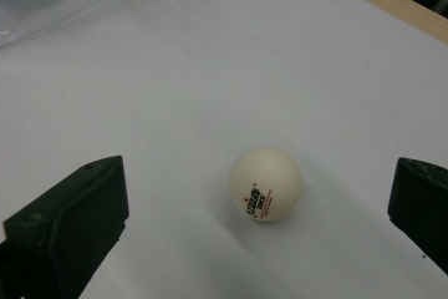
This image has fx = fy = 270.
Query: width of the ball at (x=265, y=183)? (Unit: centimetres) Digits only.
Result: 3.8
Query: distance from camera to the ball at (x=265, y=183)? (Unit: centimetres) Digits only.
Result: 12.9
